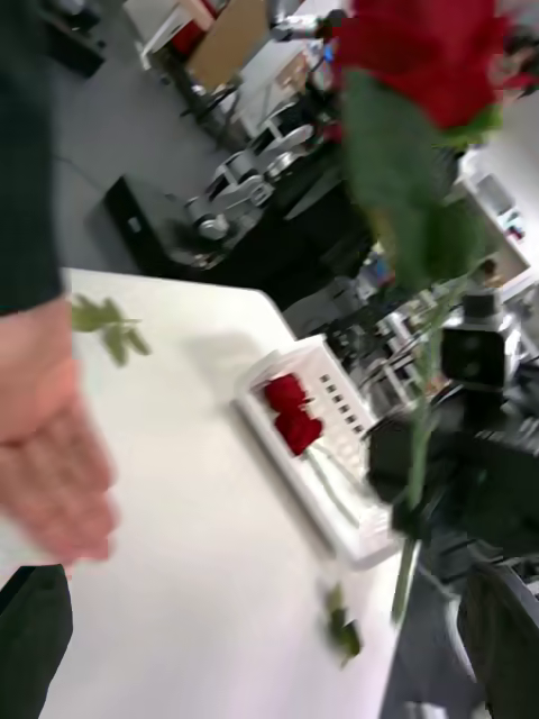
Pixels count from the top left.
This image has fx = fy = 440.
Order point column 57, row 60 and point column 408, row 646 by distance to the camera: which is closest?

point column 408, row 646

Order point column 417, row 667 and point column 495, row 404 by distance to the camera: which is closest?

point column 495, row 404

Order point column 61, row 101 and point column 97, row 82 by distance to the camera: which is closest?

point column 61, row 101

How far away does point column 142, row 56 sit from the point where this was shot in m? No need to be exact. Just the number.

4.6

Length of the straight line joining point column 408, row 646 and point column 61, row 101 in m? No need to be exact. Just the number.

3.6

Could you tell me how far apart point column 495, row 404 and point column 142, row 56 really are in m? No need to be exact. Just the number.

5.6

